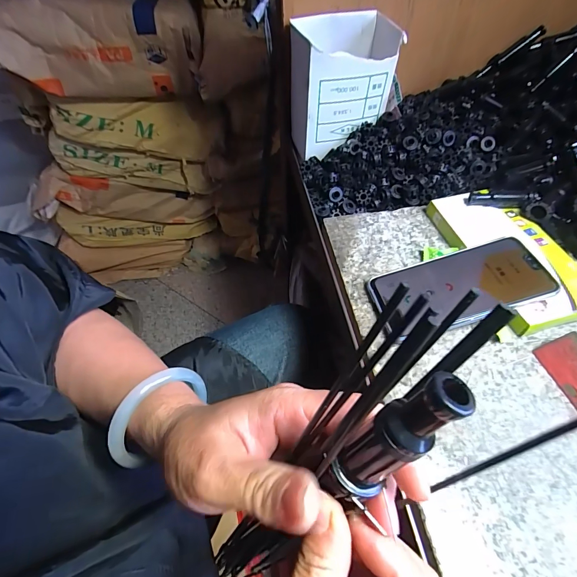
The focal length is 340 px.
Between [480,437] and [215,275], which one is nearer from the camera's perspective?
[480,437]

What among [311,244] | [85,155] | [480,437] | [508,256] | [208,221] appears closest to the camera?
[480,437]

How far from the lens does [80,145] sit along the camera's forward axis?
0.98 m

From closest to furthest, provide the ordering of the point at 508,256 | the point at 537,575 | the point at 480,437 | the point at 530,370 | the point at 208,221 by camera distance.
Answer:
the point at 537,575, the point at 480,437, the point at 530,370, the point at 508,256, the point at 208,221

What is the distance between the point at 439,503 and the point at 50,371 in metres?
0.30

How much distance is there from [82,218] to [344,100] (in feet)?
3.58

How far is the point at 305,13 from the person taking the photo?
418 millimetres

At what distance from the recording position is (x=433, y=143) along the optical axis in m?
0.45

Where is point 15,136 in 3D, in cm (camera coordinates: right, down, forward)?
(-113.1, -62.9, 138.8)

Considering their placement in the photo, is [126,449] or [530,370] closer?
[126,449]

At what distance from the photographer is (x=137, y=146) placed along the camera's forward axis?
952 mm

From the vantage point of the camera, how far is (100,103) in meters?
0.87

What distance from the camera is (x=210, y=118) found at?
90.6 centimetres

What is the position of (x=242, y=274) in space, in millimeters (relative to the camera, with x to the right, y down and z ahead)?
(-190, -60, 1398)

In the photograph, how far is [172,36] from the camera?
2.464 feet

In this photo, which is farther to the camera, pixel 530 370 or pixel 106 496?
pixel 530 370

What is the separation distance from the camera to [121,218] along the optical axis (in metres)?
1.20

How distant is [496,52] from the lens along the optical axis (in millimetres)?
520

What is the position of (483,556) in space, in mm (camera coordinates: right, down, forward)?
(127, 175, 218)

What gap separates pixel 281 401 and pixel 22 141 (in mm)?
1803

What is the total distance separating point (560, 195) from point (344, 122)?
0.899 ft

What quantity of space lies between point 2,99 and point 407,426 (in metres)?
1.78

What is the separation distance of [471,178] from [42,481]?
1.666 feet
